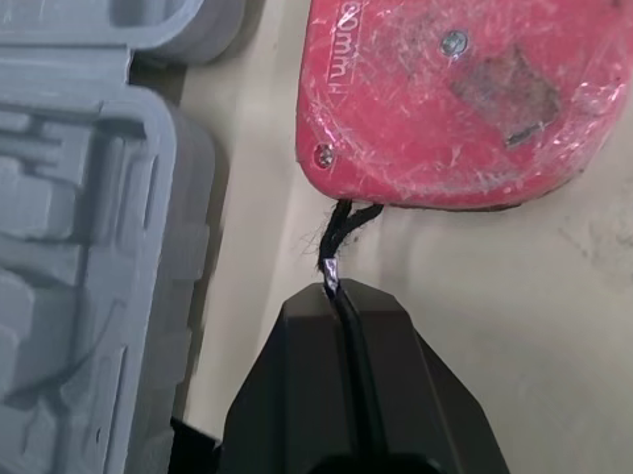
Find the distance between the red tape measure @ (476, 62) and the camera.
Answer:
about 88 mm
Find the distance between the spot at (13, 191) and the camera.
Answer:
about 136 mm
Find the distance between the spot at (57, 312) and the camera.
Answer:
about 136 mm
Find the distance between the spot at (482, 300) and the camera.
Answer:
about 100 mm
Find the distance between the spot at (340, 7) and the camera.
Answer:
about 98 mm
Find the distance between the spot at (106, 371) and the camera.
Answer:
about 130 mm
